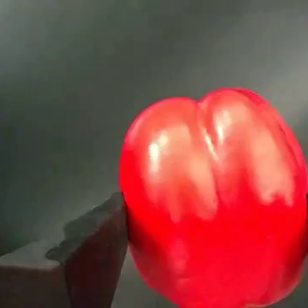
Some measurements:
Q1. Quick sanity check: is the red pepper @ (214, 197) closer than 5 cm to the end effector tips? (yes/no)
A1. yes

